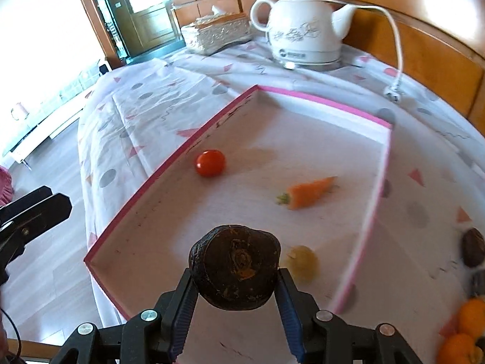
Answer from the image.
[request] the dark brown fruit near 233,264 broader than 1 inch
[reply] yes
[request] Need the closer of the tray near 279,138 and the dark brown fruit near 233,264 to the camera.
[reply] dark brown fruit
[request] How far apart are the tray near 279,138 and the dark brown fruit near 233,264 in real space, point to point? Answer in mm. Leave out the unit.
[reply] 181
